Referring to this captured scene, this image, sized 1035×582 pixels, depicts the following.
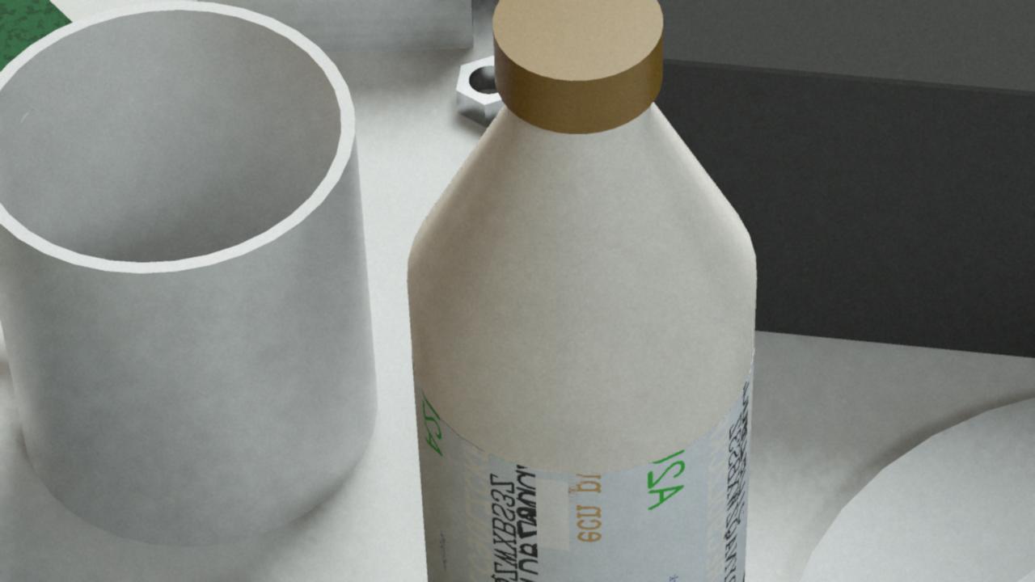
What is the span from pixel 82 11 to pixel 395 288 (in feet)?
0.44

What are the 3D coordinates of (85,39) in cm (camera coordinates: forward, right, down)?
(76.8, -9.9, -5.7)

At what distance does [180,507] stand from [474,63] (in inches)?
6.53

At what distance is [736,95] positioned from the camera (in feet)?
2.51

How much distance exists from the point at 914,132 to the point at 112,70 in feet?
0.61

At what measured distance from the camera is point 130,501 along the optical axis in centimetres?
77.2

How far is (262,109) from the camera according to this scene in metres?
0.79

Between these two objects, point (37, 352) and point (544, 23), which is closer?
point (544, 23)

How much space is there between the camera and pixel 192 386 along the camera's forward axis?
74.1cm

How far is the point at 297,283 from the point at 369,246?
0.368 feet

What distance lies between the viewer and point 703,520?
0.66 metres

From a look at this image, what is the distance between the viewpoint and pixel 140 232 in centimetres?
81.9

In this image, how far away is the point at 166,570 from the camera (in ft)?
2.55

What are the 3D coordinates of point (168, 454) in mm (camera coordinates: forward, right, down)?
(757, -78, 37)

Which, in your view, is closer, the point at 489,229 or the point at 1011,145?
the point at 489,229

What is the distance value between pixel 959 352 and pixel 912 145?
0.232ft

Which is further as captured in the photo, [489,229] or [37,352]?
[37,352]

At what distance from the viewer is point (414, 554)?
2.554 ft

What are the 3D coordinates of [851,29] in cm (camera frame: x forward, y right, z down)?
(76.6, 7.6, -5.9)

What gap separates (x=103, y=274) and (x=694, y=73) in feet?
0.47

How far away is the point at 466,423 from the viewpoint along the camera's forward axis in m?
0.63
